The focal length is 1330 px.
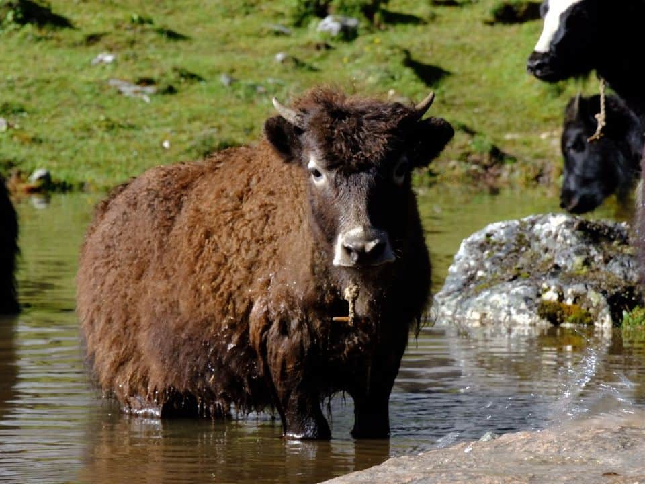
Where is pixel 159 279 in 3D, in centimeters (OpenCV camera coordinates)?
(-90, 21, 735)

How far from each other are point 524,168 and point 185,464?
66.1 feet

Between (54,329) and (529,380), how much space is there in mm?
4222

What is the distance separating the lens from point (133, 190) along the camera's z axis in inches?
317

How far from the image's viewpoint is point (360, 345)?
6.58 metres

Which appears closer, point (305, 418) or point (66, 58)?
point (305, 418)

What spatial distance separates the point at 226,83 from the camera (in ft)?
89.7

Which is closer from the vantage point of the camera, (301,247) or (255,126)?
(301,247)

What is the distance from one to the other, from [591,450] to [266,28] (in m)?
27.7

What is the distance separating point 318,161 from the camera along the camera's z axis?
21.3 feet

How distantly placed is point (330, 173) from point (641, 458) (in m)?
2.23

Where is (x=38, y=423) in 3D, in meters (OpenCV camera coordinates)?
(-1.56, 0.99, 7.31)

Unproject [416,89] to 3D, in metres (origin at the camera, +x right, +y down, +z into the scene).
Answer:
(2.02, -3.27, 28.68)

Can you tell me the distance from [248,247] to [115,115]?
1923 centimetres

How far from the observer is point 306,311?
657 cm

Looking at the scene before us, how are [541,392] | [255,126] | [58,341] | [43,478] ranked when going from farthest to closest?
[255,126] > [58,341] > [541,392] > [43,478]

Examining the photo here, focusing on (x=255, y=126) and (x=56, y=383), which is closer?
(x=56, y=383)

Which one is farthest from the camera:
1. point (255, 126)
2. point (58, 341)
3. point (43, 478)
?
point (255, 126)

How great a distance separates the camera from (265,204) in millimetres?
6920

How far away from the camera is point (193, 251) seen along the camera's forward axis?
712 centimetres

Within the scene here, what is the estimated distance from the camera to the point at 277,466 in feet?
20.5

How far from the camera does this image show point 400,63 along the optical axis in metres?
29.7

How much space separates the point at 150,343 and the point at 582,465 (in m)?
3.14
